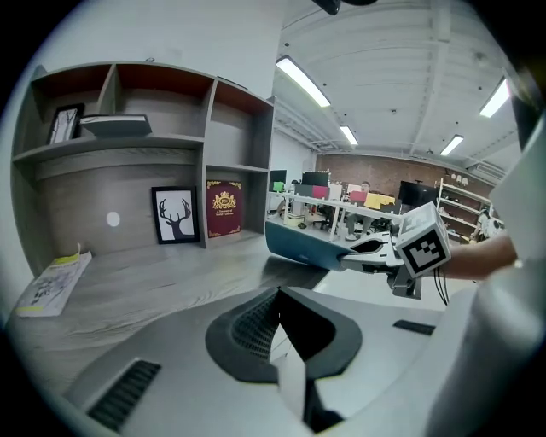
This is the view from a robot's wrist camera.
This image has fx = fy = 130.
**I want to know how far pixel (353, 157) is from the camera.**
13.4 ft

**Depth of the blue book at pixel (303, 243) from the viewer?**
0.9 ft

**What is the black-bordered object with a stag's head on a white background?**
A framed picture

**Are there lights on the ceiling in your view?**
Yes, there are.

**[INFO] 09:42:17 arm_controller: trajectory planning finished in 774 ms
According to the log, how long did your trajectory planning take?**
Trajectory planning took 774 ms.

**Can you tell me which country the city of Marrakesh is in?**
Marrakesh is in Morocco.

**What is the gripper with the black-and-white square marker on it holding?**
It is holding a flat blue object that looks like a book.

